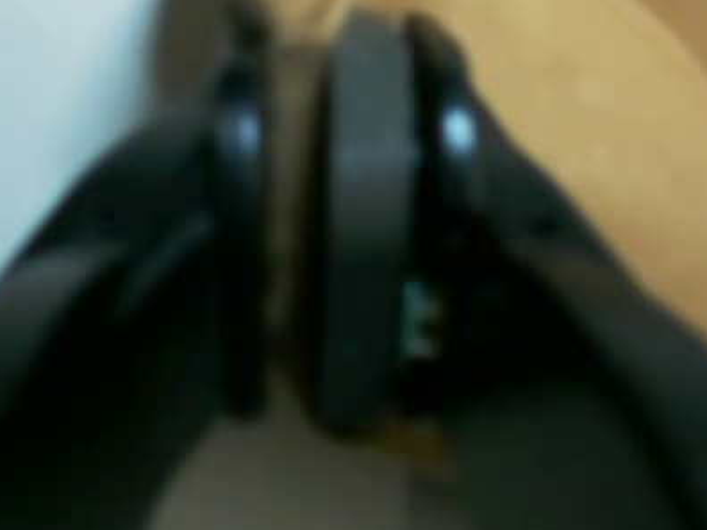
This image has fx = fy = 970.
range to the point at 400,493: 0.19 meters
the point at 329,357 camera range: 0.10 meters
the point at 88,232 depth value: 0.09 meters
